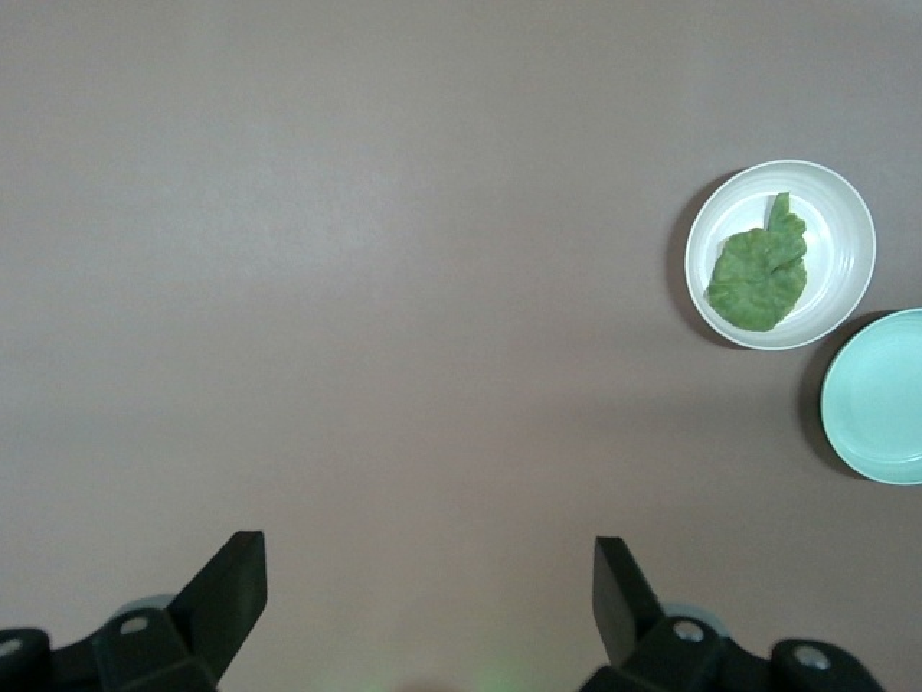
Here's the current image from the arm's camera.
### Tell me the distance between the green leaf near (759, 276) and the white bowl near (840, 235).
approx. 9.4 cm

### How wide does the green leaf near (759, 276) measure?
approx. 11.4 cm

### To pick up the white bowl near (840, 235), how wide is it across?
approx. 19.8 cm

